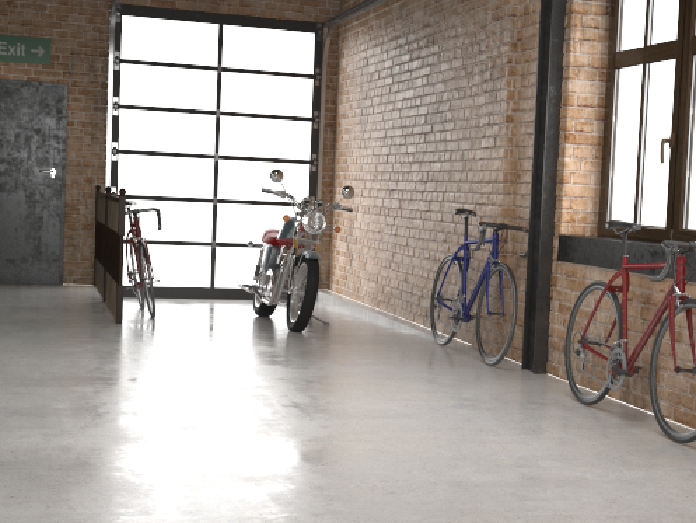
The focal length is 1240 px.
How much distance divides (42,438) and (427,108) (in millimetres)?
5901

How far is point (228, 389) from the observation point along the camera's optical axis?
698 centimetres

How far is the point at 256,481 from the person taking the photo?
15.8ft

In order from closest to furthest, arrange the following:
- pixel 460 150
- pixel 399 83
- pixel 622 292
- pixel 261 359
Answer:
pixel 622 292, pixel 261 359, pixel 460 150, pixel 399 83

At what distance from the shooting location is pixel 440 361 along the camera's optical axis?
333 inches

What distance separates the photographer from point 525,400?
6923mm

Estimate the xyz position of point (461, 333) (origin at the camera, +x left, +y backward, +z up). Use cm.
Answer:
(-89, -965, -56)

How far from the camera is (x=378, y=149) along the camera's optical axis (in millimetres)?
12166

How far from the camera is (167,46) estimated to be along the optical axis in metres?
13.6

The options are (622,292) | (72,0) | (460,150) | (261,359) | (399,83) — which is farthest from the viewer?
(72,0)

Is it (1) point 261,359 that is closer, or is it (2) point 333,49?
(1) point 261,359

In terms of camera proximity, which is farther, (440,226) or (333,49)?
(333,49)

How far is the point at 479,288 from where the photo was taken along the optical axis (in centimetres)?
868

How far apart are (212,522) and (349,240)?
9093 millimetres

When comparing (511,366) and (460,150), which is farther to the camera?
(460,150)

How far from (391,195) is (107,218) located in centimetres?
262

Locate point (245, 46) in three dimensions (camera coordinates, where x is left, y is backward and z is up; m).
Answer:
(1.10, -13.76, 2.33)

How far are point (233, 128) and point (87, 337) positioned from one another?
16.9ft

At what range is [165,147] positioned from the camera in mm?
13629

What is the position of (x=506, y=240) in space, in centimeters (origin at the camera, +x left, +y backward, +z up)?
(-112, -876, 15)

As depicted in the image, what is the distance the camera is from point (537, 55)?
8.32 meters

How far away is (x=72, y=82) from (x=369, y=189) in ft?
11.1

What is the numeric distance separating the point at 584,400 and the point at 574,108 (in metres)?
2.02
